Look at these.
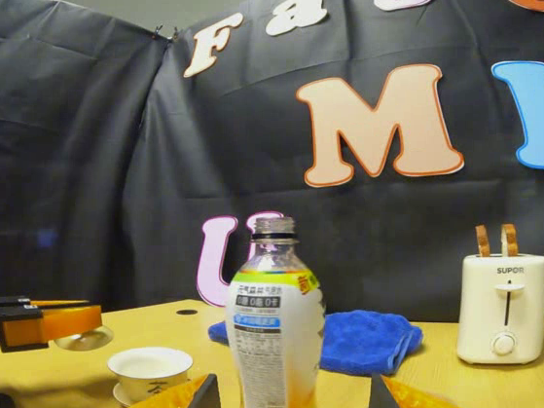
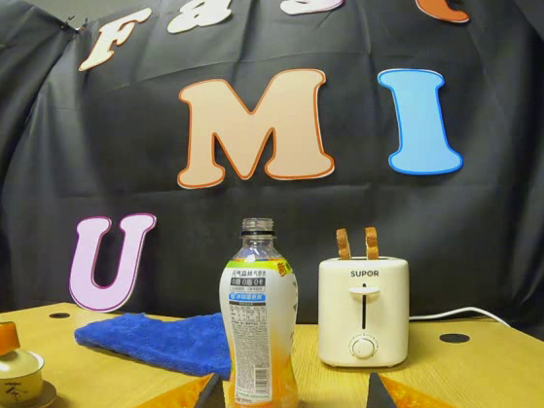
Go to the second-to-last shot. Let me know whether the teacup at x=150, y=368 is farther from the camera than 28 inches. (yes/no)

no

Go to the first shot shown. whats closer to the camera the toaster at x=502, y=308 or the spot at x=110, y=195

toaster at x=502, y=308

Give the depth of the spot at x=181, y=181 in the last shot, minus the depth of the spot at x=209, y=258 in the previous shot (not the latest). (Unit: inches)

-9.0

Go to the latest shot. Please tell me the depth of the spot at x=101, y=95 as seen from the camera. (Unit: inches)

41.3

